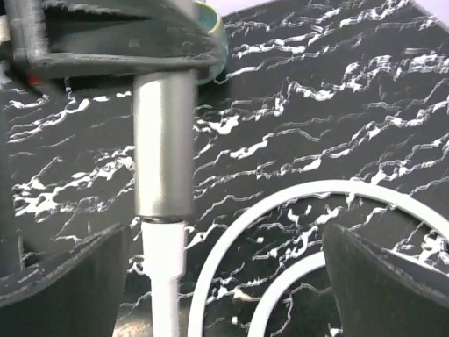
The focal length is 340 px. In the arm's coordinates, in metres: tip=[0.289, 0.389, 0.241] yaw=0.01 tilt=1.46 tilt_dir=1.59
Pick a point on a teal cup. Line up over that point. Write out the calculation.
Teal cup: pixel (210, 21)
Going straight down, the gripper lands at: (241, 333)
Gap right in the picture ≈ -0.031 m
Gap up in the picture ≈ 0.400 m
Picture right, in the arm's axes = (cos(yaw), sin(yaw)) = (cos(0.01), sin(0.01)) = (1.000, 0.010)
Picture up, in the arm's axes = (-sin(yaw), cos(yaw)) = (-0.010, 1.000)
Move = gap right × picture right + gap up × picture up = -0.031 × (1.000, 0.010) + 0.400 × (-0.010, 1.000) = (-0.035, 0.400) m
Target = tip + move = (0.289, 0.389) + (-0.035, 0.400) = (0.254, 0.789) m
Length of the move = √((-0.035)² + 0.400²) = 0.402 m
Lined up before the move (within 0.02 m)? 0.402 ≥ 0.02, so no
